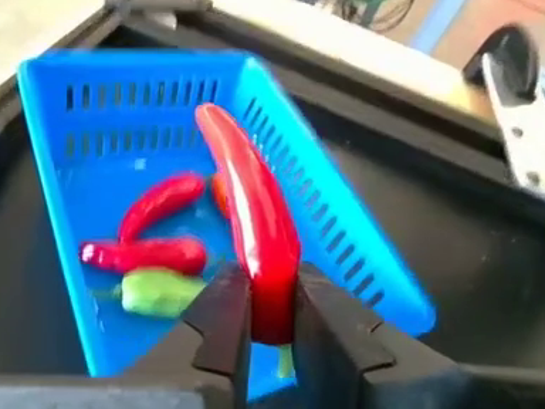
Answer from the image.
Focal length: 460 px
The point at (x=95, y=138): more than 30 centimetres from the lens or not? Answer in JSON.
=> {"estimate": false}
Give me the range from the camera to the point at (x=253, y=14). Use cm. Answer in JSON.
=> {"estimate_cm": 38.2}
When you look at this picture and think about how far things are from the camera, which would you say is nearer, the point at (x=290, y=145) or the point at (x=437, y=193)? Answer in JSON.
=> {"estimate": "point at (x=290, y=145)"}
